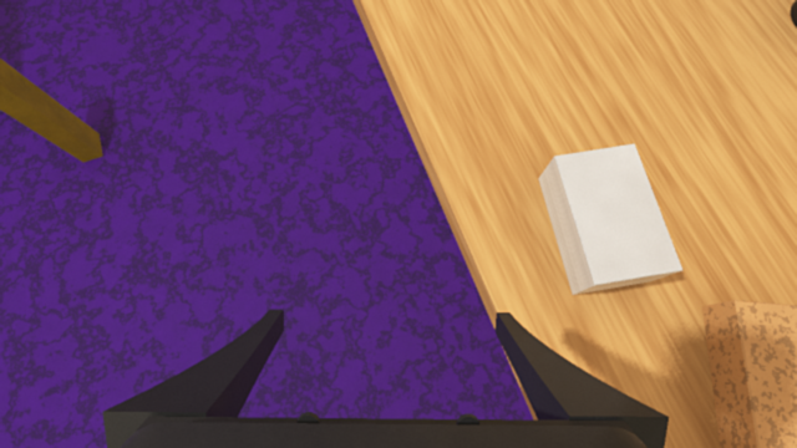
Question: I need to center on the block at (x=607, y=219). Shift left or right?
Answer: right

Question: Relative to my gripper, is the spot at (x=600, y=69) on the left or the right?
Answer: right

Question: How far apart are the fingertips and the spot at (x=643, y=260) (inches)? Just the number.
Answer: 6.1

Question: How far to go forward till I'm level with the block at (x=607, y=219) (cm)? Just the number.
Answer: 8.2

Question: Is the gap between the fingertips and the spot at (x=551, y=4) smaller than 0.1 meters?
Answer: nope

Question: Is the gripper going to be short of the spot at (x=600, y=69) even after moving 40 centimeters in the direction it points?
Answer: nope

